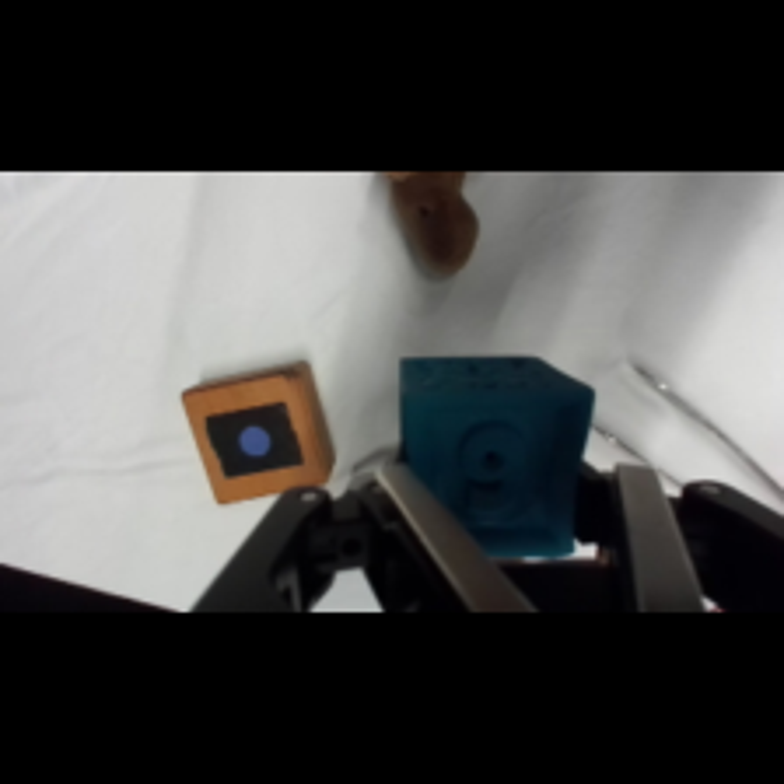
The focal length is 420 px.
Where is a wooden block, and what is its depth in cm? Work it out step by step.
Position in the image: (264, 435)
Edge pixels: (199, 450), (322, 420)
Size in the image = sqrt((322 - 199)**2 + (450 - 420)**2) = 127 px
Real size ~ 9.1 cm
Depth = focal length * real size / size in the image = 420 * 9.1 / 127 = 30.1 cm
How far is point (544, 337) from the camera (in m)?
0.321
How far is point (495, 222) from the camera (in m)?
0.304
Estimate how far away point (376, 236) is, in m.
0.307
